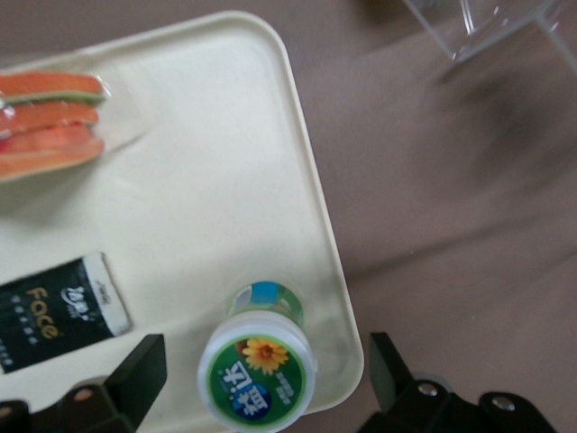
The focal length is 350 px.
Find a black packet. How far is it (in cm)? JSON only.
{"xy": [54, 311], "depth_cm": 20.8}
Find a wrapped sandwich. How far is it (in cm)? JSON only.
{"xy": [50, 123], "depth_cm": 19.0}
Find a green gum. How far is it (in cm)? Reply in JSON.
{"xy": [256, 370], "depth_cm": 15.8}
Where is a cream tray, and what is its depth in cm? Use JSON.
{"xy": [207, 180], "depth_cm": 23.2}
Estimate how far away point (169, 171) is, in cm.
23.1
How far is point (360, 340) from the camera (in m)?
0.24
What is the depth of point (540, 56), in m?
0.23
